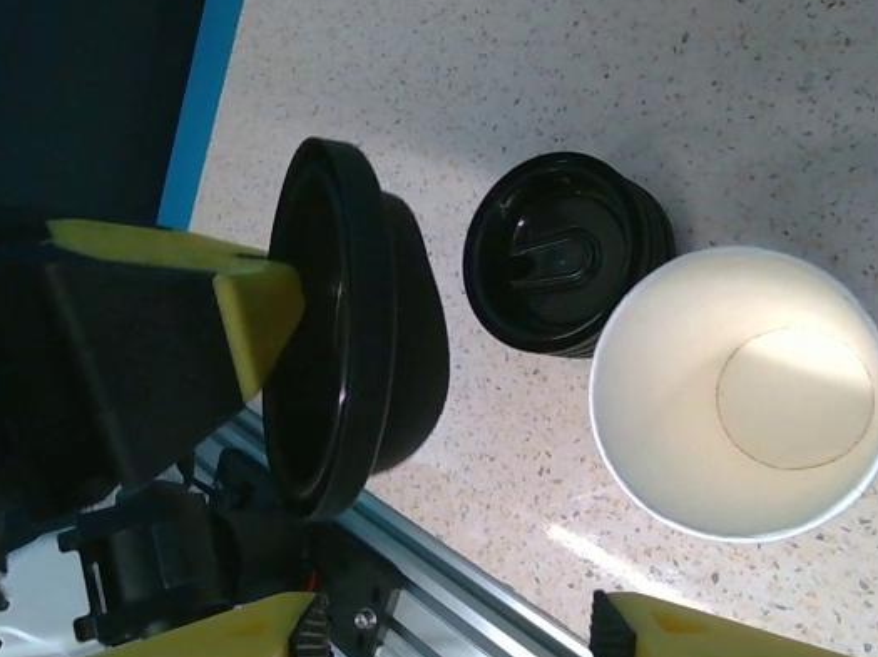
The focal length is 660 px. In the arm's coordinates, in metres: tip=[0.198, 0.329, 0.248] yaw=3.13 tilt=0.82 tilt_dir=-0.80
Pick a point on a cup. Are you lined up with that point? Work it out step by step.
Cup: pixel (741, 395)
Going straight down, the gripper lands at: (724, 523)
Gap right in the image: about -0.018 m, ignoring height (the point only appears right of the landing spot because of the viewpoint)
Gap up in the image: about 0.045 m
Image right, in the arm's axes = (cos(yaw), sin(yaw)) = (cos(3.13), sin(3.13)) = (-1.000, 0.012)
Image up, in the arm's axes = (-sin(yaw), cos(yaw)) = (-0.012, -1.000)
Move = gap right * image right + gap up * image up = -0.018 * (-1.000, 0.012) + 0.045 * (-0.012, -1.000) = (0.017, -0.045) m
Target = tip + move = (0.198, 0.329) + (0.017, -0.045) = (0.215, 0.284) m
Length of the move = sqrt(0.017^2 + (-0.045)^2) = 0.048 m
Lined up (within 0.02 m)? 0.048 >= 0.02, so no
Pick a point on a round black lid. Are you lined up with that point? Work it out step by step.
Round black lid: pixel (567, 233)
Going straight down, the gripper lands at: (724, 523)
Gap right in the image: about -0.079 m
Gap up in the image: about 0.121 m
Image right, in the arm's axes = (cos(yaw), sin(yaw)) = (cos(3.13), sin(3.13)) = (-1.000, 0.012)
Image up, in the arm's axes = (-sin(yaw), cos(yaw)) = (-0.012, -1.000)
Move = gap right * image right + gap up * image up = -0.079 * (-1.000, 0.012) + 0.121 * (-0.012, -1.000) = (0.078, -0.122) m
Target = tip + move = (0.198, 0.329) + (0.078, -0.122) = (0.276, 0.207) m
Length of the move = sqrt(0.078^2 + (-0.122)^2) = 0.145 m
Lined up (within 0.02 m)? 0.145 >= 0.02, so no
